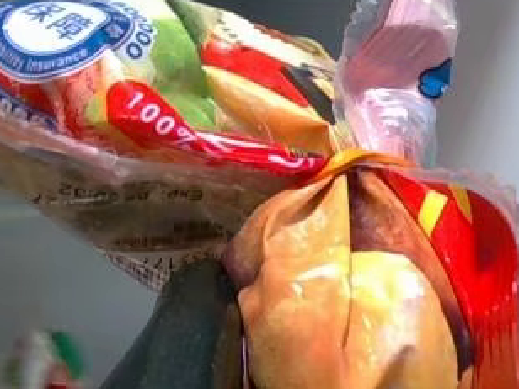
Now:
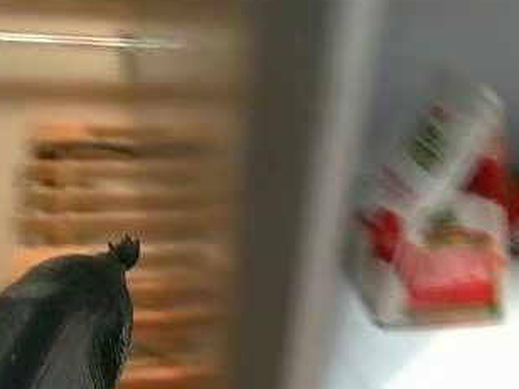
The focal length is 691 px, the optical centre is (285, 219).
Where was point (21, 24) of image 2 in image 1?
out of view
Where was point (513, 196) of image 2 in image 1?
hidden
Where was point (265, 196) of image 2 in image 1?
out of view
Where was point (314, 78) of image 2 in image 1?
out of view
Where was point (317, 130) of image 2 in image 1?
out of view
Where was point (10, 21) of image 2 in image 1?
out of view
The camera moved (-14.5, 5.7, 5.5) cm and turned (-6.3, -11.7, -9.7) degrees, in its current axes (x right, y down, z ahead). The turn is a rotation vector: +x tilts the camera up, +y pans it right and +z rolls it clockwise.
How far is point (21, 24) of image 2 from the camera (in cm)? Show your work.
Same point in image 1: out of view, so can't triangulate
Depth by eye ≈ 53.4 cm
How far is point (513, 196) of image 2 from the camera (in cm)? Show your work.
Same point in image 1: hidden, so can't triangulate
Depth by eye ≈ 40.3 cm
